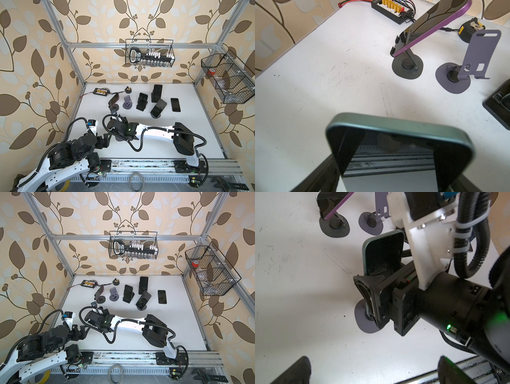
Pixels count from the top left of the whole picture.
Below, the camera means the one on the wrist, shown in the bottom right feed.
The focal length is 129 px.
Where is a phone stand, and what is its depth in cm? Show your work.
Location: (362, 322)
Endpoints: (356, 305), (373, 332)
Size in pixels = √((373 − 356)² + (332 − 305)²) = 32 px
Real size ≈ 7.5 cm
Depth = focal length × real size ÷ size in pixels = 129 × 7.5 ÷ 32 = 30.2 cm
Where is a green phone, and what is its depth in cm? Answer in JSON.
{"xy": [382, 255], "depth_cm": 18.5}
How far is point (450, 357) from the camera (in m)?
0.361
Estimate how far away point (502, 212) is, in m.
0.684
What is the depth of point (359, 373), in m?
0.275
